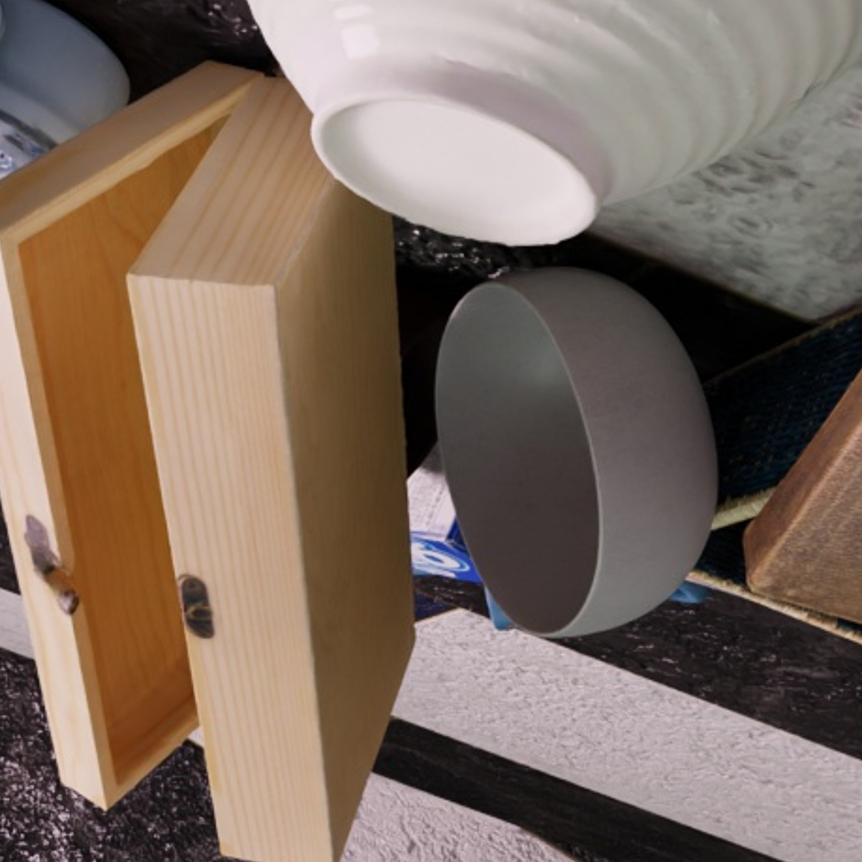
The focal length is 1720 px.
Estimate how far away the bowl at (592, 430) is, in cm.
62.5
